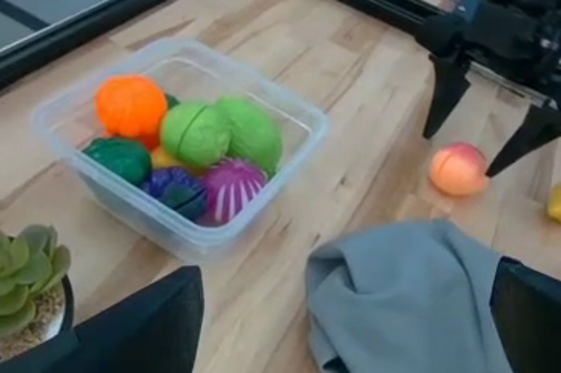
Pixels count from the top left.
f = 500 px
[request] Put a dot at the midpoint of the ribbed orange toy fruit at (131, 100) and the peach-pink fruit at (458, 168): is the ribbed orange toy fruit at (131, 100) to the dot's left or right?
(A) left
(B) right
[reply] A
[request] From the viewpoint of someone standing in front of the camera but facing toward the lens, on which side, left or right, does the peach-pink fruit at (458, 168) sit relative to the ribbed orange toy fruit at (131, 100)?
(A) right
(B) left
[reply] B
